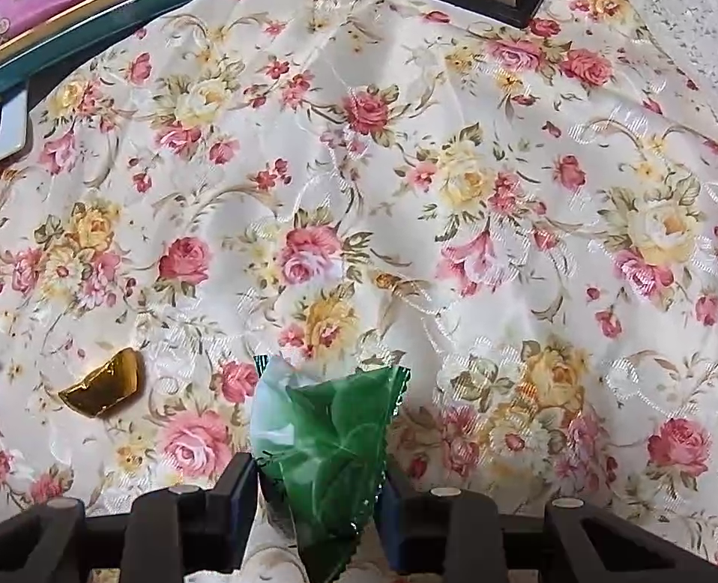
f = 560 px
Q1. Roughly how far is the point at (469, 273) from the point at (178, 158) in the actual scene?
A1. around 5.8 inches

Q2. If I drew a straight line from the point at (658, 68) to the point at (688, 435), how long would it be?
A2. around 6.8 inches

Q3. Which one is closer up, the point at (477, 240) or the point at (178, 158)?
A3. the point at (477, 240)

